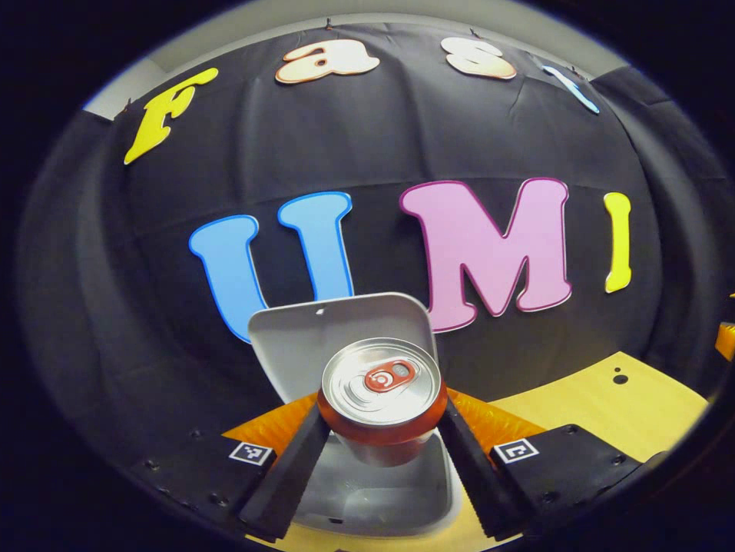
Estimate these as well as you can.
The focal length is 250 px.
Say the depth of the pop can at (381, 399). The camera is 9.3 centimeters from the pop can at (381, 399).
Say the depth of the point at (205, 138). The camera is 36.7 centimeters from the point at (205, 138).
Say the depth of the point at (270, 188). The camera is 39.7 centimeters from the point at (270, 188).
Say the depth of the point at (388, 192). The camera is 39.8 centimeters from the point at (388, 192).
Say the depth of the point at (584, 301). The camera is 41.3 centimeters from the point at (584, 301).
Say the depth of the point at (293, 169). The camera is 39.1 centimeters from the point at (293, 169).
